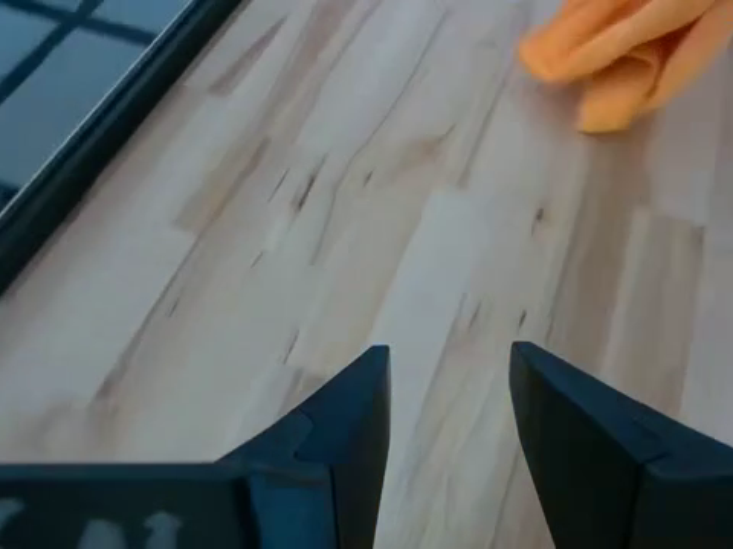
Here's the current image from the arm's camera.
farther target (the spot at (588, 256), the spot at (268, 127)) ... The spot at (268, 127)
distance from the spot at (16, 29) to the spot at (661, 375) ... 2320 millimeters
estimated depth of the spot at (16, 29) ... 1852 millimeters
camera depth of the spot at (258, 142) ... 366 millimeters
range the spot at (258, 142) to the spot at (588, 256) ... 242 millimeters
